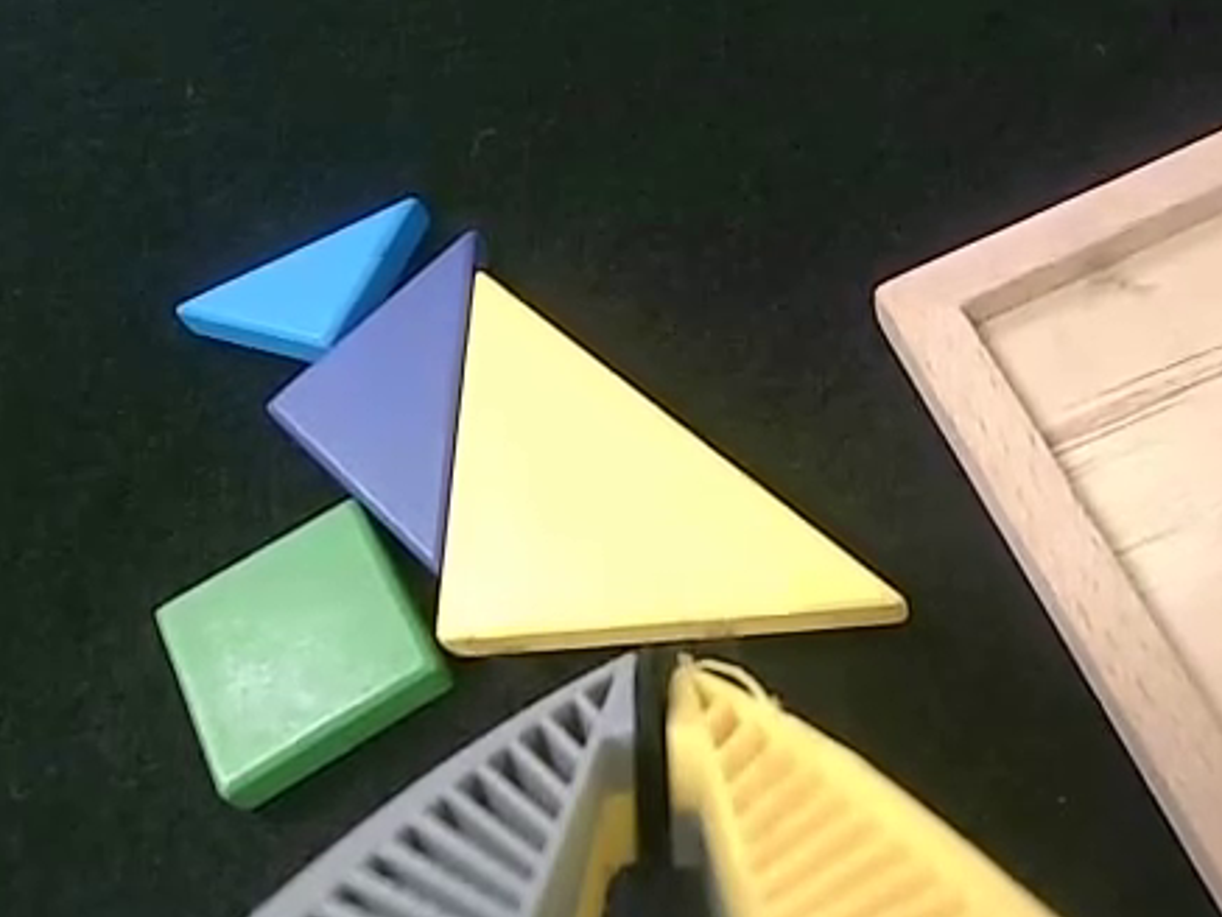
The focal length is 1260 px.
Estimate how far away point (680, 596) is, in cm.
17.3
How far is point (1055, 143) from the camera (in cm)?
20.4
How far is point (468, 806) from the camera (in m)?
0.11
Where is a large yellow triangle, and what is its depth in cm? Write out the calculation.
Location: (608, 524)
Opposite edges: (533, 650), (695, 440)
Apparent span = √((695 - 533)² + (650 - 440)²) = 265 px
Actual span ≈ 3.8 cm
Distance = focal length × actual span / apparent span = 1260 × 3.8 / 265 = 18.1 cm
